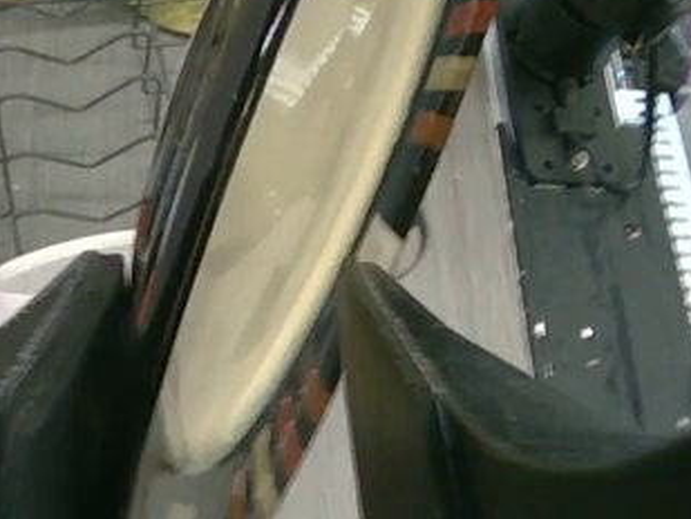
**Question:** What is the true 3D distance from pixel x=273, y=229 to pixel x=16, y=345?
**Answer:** About 93 millimeters

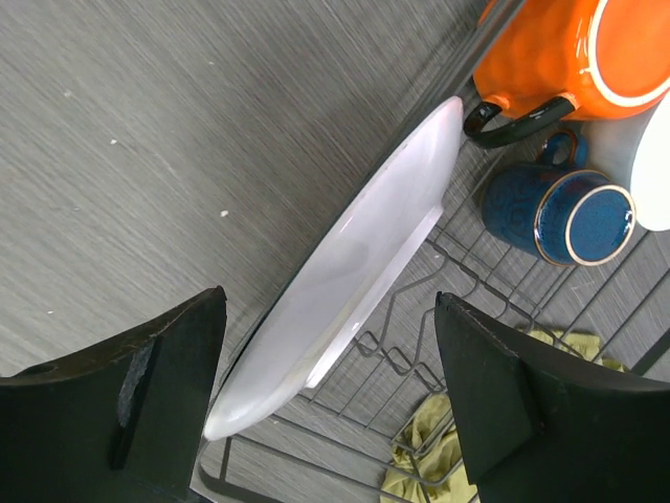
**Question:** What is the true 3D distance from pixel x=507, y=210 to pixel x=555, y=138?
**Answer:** About 64 millimeters

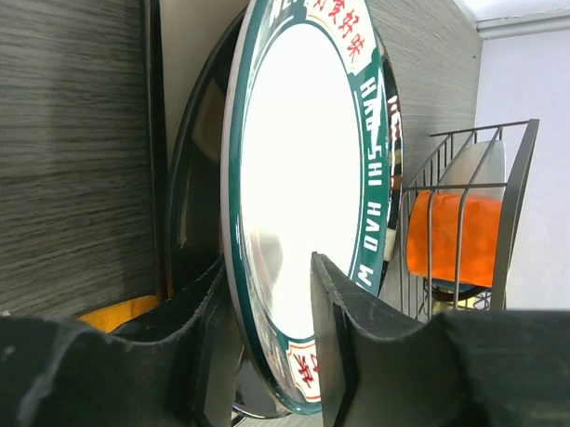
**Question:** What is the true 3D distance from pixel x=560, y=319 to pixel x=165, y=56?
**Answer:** About 130 millimeters

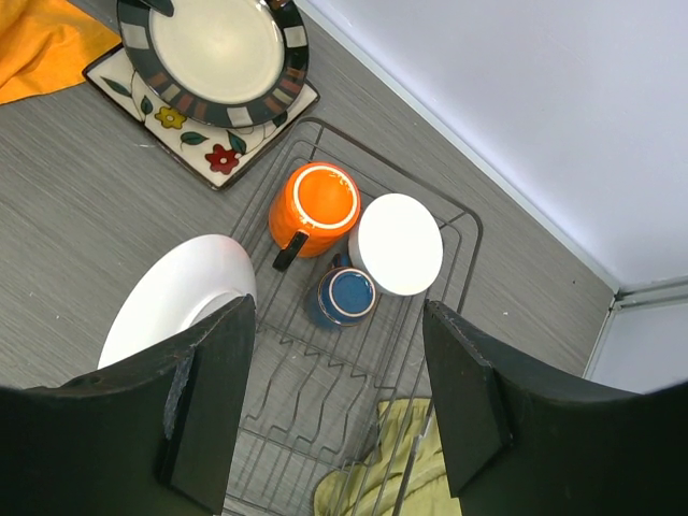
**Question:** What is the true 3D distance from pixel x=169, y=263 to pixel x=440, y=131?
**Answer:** About 491 millimeters

